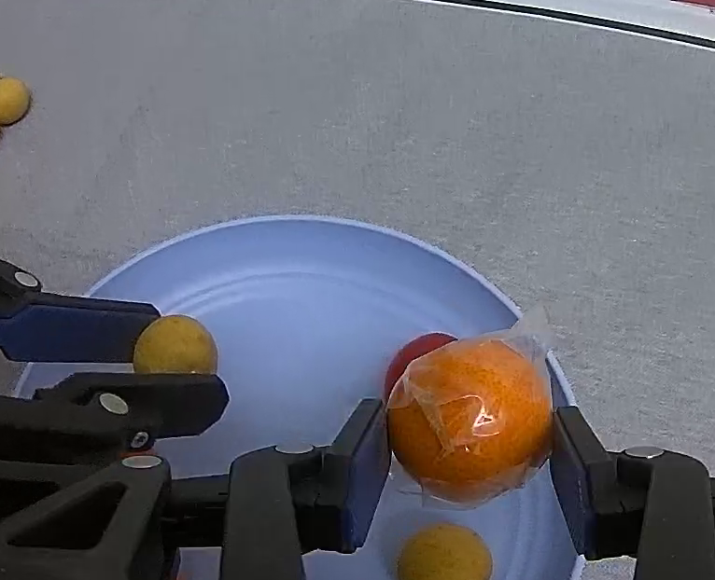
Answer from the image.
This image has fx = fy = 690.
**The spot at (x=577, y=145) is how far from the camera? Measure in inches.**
12.3 in

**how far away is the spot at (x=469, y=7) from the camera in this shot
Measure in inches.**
14.8 in

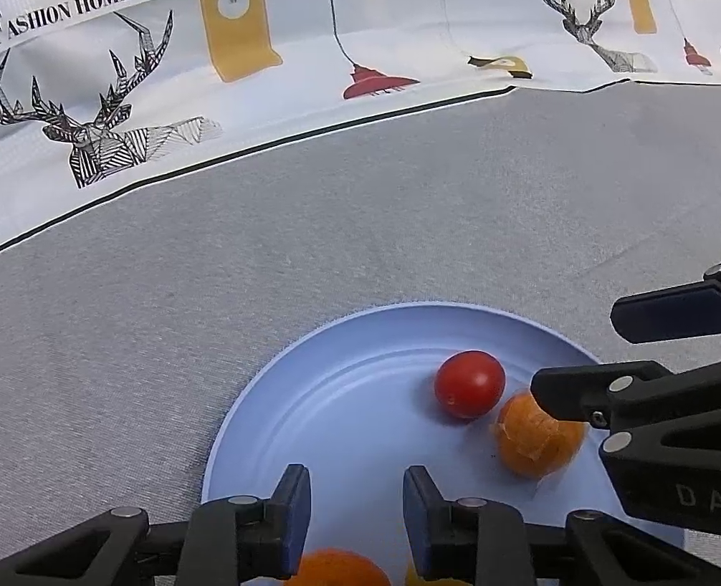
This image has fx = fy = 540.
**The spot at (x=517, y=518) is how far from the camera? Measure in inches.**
3.7 in

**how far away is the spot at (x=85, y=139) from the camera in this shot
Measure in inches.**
15.3 in

